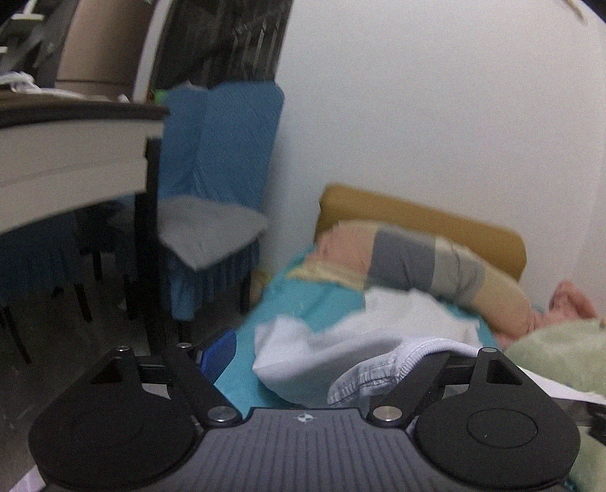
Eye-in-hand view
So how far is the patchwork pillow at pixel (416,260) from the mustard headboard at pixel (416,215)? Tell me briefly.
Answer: About 12.8 inches.
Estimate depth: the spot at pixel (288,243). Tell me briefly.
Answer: Depth: 52.2 inches.
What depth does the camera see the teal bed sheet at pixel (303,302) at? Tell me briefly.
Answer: Its depth is about 23.3 inches.
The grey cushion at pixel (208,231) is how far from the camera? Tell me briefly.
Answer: Close to 31.7 inches.
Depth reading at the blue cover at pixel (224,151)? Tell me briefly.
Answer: That's 41.8 inches.
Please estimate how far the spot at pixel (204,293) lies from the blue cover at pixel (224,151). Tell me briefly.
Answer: They're about 23.0 inches apart.
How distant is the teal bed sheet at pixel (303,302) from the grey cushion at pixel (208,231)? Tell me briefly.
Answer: 15.7 inches
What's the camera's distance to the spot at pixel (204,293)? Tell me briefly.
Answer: I'd say 35.7 inches.
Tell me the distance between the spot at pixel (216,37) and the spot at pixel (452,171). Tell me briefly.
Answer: 56.0 inches or so.
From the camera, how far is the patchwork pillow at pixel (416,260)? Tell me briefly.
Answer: Looks like 27.4 inches.
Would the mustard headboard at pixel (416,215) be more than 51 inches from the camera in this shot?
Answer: nope
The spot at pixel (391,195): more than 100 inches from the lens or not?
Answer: nope
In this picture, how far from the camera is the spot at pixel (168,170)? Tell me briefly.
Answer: That's 48.4 inches.
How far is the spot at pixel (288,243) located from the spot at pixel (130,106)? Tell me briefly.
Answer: Just about 37.9 inches.
